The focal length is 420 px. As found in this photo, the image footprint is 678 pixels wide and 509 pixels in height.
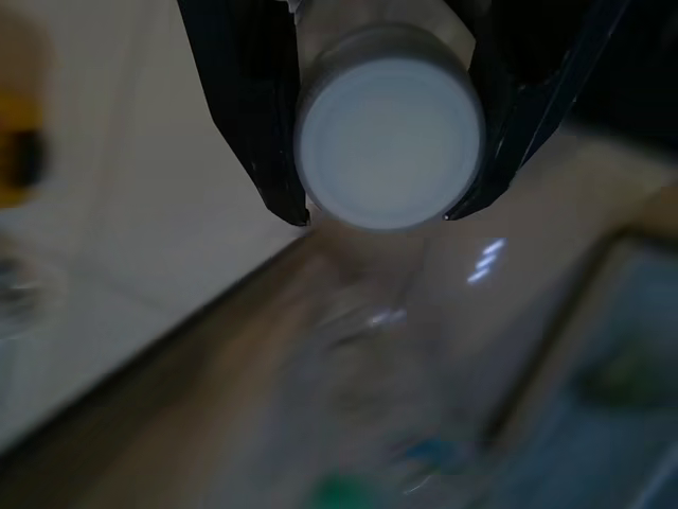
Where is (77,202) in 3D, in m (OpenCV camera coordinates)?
(-0.520, -0.118, 0.830)

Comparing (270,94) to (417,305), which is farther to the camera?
(417,305)

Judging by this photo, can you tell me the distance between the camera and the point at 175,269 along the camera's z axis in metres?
0.832

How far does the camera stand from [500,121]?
74 millimetres

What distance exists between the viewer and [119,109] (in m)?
0.777

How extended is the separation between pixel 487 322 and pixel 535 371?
131mm

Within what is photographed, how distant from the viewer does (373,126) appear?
0.074 metres

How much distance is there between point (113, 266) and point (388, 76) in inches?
35.89

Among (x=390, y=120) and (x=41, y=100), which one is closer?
(x=390, y=120)

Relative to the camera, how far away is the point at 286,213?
0.094 meters

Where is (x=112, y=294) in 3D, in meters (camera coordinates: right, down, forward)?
(-0.470, 0.068, 0.868)

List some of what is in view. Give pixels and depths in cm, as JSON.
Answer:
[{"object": "white cap", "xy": [389, 143], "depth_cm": 7.6}]

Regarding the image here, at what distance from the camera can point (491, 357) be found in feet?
2.640

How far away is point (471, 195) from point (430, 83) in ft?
0.085

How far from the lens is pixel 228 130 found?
2.79 inches

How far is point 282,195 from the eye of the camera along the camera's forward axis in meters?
0.086

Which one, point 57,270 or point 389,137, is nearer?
point 389,137

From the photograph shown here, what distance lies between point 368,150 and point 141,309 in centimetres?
90.0
